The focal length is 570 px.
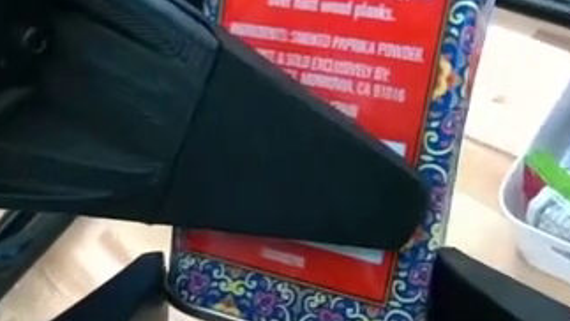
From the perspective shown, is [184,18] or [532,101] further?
[532,101]

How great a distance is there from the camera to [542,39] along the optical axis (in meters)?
0.530

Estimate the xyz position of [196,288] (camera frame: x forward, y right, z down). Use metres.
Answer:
(0.095, -0.015, 0.022)

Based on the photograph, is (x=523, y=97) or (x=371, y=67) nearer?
(x=371, y=67)

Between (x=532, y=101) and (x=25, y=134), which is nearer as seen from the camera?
(x=25, y=134)

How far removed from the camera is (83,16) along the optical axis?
0.085m

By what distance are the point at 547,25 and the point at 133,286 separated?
53.9 centimetres

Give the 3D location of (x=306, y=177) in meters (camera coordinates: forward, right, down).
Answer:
(0.084, 0.003, 0.003)

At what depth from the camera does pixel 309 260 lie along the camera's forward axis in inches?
3.55

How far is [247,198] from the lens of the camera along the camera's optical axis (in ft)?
0.279

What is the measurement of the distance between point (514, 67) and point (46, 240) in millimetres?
495

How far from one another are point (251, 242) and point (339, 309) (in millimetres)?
17

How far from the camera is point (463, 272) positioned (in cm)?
9.3

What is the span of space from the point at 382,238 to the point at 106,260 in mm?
528

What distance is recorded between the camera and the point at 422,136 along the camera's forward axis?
0.281 ft

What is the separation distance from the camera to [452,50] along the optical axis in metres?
0.083

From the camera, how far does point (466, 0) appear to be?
0.082 m

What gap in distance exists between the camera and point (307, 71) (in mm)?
89

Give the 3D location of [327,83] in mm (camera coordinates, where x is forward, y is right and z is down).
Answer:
(89, 6, -12)

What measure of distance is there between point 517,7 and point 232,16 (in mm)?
528

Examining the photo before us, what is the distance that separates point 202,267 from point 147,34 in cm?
3.9
